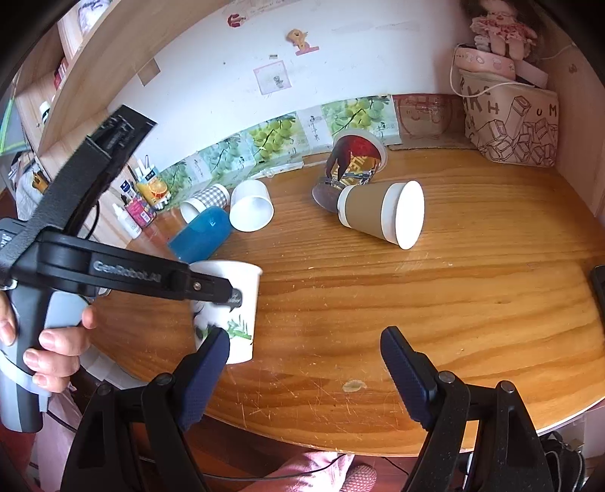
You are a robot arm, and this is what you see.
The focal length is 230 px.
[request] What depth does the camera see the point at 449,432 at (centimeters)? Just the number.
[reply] 4.4
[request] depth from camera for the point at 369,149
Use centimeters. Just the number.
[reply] 28.8
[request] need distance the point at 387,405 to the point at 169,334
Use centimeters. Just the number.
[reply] 28.0
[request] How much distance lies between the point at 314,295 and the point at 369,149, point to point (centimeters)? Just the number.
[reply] 21.3
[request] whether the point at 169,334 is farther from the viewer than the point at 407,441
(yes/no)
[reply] yes
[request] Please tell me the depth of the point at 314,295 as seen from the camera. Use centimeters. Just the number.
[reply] 24.2
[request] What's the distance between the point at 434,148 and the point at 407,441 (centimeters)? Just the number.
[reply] 46.8
